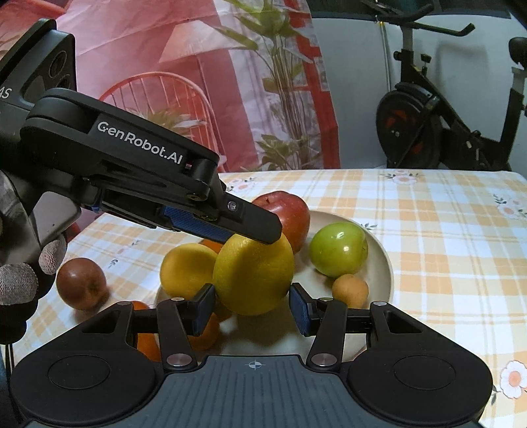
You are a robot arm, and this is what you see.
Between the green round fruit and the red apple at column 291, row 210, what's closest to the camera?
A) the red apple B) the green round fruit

B

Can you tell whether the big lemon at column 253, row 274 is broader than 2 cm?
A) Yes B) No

A

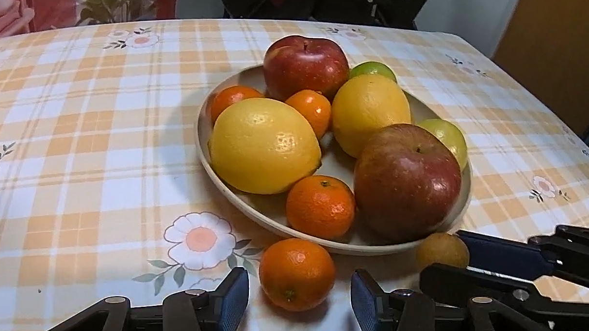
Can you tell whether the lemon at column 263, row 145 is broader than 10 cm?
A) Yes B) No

B

